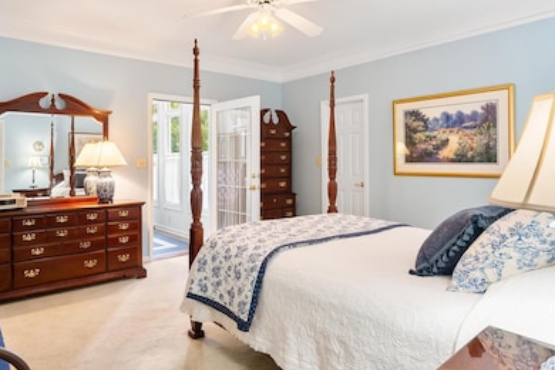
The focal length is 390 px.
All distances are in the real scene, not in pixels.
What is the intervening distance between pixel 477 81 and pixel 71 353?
4.08 m

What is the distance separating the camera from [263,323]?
2149 mm

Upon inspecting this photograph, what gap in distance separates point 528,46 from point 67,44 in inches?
170

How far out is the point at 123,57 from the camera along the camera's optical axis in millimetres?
4179

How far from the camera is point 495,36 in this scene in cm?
381

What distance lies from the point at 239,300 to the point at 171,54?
3.33 meters

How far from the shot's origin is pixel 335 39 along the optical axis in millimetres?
4340

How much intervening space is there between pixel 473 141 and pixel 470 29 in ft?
3.50

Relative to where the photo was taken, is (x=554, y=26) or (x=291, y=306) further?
(x=554, y=26)

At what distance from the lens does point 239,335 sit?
2.25m

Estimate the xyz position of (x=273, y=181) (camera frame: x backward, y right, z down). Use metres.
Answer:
(-5.26, -0.08, -0.06)

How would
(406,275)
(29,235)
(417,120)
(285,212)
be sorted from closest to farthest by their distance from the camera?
1. (406,275)
2. (29,235)
3. (417,120)
4. (285,212)

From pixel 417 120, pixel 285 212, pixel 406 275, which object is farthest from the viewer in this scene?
pixel 285 212

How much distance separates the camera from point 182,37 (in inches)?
160

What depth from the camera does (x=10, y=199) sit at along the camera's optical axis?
10.8ft

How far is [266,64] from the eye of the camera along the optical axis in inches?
211

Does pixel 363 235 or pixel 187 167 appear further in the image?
pixel 187 167

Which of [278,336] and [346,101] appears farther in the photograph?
[346,101]

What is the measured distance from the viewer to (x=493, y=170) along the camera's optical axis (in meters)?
3.86

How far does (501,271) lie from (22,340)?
285 centimetres

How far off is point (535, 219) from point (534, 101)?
88 centimetres

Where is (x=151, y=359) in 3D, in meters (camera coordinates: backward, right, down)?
(-2.44, -0.80, 1.08)

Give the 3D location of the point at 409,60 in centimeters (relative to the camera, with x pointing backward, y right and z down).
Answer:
(-439, 139, -136)
